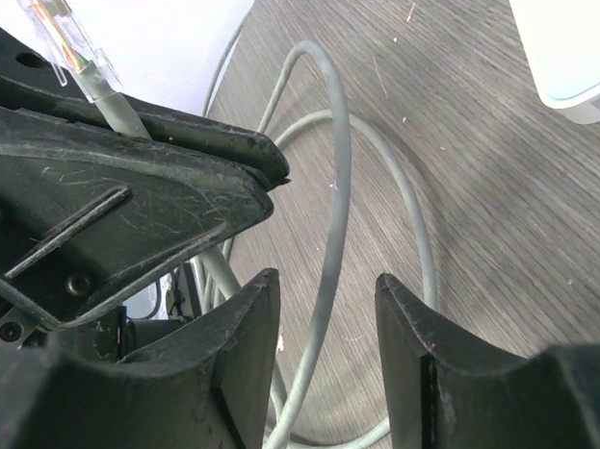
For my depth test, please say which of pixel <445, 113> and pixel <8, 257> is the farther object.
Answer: pixel <445, 113>
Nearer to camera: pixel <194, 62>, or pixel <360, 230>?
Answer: pixel <360, 230>
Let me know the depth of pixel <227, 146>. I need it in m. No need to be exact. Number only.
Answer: 0.11
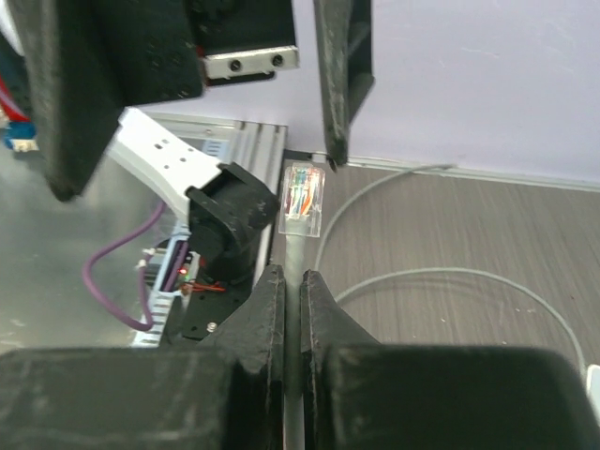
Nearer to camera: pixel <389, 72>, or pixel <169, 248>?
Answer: pixel <169, 248>
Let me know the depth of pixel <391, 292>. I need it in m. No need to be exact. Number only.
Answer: 0.51
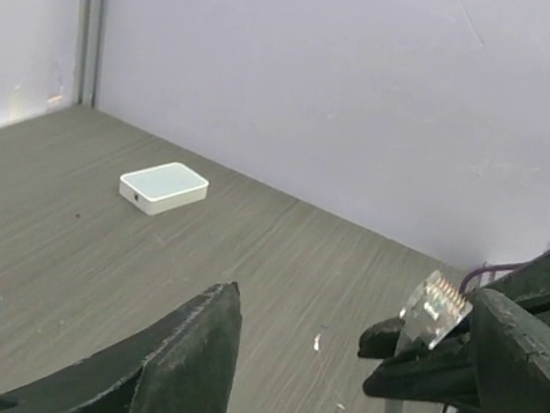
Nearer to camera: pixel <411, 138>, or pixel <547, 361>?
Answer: pixel <547, 361>
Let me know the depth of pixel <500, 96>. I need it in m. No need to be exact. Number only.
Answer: 0.76
